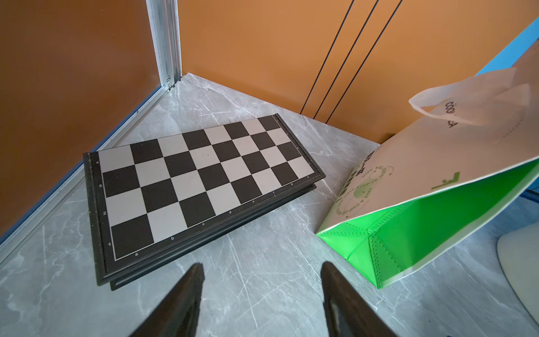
Input: Relative to my gripper, is the chessboard at pixel <198, 180> on the left or the right?
A) right
B) left
Output: B
Input: Give the depth of the chessboard at pixel <198, 180> relative to the camera.
A) 113.6 cm
B) 54.5 cm
C) 26.1 cm
Output: C
